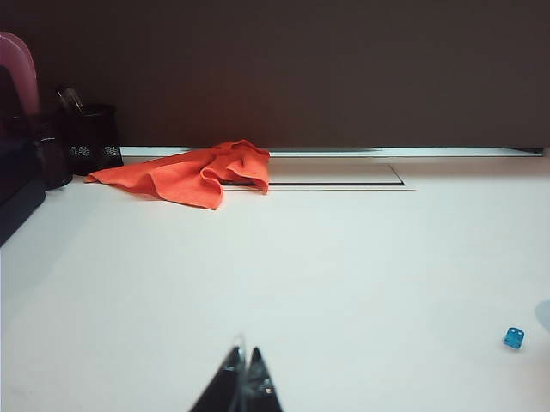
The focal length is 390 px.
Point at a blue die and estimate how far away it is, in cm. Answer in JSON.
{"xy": [515, 337], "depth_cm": 31.4}
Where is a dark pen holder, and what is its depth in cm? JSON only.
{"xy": [93, 138], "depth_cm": 62.6}
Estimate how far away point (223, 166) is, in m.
0.625
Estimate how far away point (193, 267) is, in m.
0.413
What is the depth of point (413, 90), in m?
0.665
